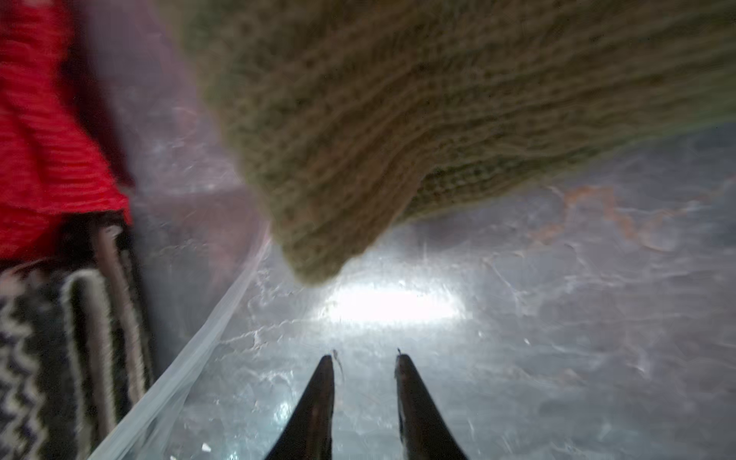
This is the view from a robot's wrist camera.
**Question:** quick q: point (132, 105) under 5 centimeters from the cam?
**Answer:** no

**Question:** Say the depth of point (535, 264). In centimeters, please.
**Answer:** 10.9 centimeters

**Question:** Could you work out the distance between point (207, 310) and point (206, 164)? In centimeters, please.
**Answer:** 8.7 centimeters

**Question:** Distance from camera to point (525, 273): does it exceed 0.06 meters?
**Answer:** yes

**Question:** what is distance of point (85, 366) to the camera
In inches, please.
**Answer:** 5.2 inches

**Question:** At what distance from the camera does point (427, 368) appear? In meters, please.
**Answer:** 0.140 meters

